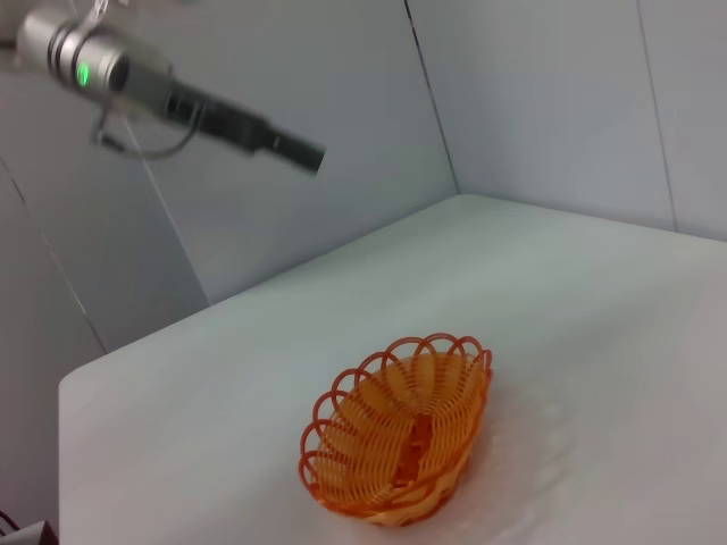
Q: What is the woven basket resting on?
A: The basket is resting on a white table.
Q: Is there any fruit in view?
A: No, there isn't any fruit in view.
Q: Estimate depth: point 561,78.
A: 74.7 cm
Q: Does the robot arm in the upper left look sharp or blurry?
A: The robot arm in the upper left looks blurry.
Q: How far does the camera sit from the table at 284,341?
A: 74.2 cm
